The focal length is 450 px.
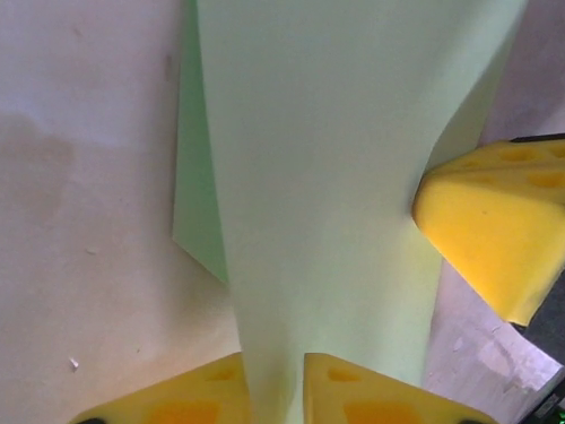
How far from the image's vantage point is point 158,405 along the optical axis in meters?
0.07

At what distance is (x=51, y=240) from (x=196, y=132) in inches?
1.08

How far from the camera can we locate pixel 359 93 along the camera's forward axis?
95 millimetres

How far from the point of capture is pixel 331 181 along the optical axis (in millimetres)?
99

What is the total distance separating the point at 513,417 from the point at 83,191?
375mm

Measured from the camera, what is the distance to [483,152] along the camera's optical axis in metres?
0.13

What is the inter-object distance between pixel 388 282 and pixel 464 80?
6.0cm

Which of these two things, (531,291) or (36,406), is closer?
(36,406)

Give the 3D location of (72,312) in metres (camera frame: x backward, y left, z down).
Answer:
(-0.071, 0.034, 0.016)

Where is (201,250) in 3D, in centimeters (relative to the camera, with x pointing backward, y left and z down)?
(-8.2, 1.5, 0.7)

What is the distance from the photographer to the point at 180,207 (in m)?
0.08

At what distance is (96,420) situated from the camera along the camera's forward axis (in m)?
0.06

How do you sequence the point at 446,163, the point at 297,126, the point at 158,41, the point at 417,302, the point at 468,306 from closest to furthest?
the point at 158,41 < the point at 297,126 < the point at 446,163 < the point at 417,302 < the point at 468,306

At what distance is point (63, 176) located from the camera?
0.205ft

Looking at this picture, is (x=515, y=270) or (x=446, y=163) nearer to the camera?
(x=515, y=270)

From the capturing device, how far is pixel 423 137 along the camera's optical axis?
116 mm
